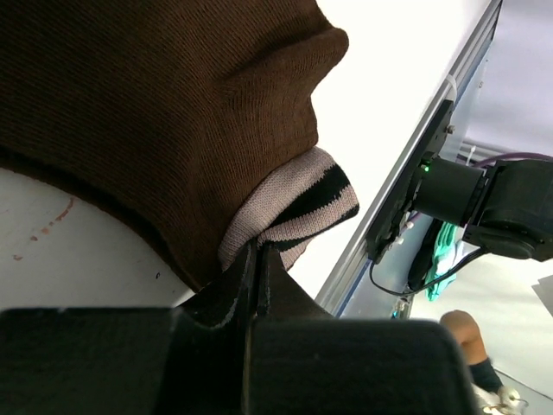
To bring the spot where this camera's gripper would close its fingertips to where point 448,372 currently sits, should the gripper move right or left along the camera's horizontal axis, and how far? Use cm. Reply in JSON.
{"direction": "right", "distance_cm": 2.2}

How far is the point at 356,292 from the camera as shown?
1.178 ft

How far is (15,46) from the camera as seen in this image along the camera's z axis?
0.061 m

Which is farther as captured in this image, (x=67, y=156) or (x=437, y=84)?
(x=437, y=84)

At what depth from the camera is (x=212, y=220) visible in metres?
0.126

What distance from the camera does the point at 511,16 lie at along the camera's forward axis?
453mm

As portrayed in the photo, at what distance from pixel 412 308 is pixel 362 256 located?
0.562 meters

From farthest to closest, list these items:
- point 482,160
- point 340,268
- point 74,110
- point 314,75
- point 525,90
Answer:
1. point 482,160
2. point 525,90
3. point 340,268
4. point 314,75
5. point 74,110

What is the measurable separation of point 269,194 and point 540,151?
0.659m

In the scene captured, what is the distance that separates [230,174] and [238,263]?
3.2 cm

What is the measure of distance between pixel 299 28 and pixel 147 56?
0.189 feet

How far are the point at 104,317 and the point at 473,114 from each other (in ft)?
2.337

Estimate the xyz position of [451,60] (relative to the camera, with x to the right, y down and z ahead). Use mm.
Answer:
(188, -159, 357)

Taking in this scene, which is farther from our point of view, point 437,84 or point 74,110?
point 437,84

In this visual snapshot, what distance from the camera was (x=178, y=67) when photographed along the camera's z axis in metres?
0.085

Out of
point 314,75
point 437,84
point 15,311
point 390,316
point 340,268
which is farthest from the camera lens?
point 390,316

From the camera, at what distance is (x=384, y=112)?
24.8 centimetres

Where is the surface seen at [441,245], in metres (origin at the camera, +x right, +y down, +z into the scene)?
(0.332, 0.071, 0.673)

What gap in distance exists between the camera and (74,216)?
88mm

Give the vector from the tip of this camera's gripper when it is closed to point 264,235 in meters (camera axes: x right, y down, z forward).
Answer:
(0.002, -0.007, -0.010)

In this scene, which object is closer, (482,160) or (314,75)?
(314,75)

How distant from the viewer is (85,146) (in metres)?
0.076

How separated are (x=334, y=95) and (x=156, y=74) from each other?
116 mm

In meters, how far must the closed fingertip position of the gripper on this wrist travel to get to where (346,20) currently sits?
0.115

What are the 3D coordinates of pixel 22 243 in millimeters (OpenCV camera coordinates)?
(-60, 8, 80)

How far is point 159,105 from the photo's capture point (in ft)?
0.278

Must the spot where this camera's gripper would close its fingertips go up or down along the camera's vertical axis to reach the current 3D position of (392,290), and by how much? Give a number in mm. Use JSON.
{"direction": "down", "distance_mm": 129}
